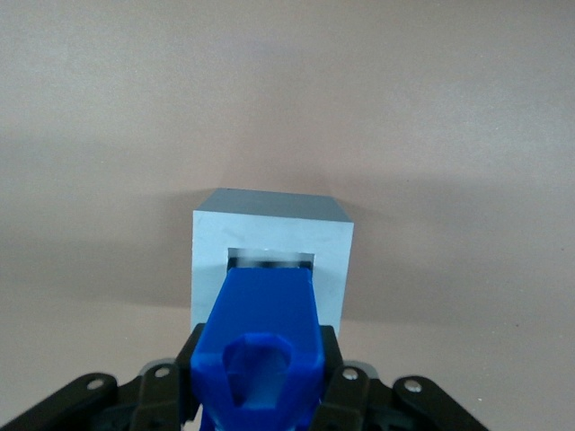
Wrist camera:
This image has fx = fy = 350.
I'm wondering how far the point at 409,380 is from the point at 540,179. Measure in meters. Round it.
0.25 meters.
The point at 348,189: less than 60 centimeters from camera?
Yes.
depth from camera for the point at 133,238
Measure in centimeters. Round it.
27 centimeters.
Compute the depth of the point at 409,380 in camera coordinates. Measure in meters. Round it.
0.10 meters.
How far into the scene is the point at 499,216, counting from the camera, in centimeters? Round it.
28 centimeters.
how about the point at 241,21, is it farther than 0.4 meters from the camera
No.
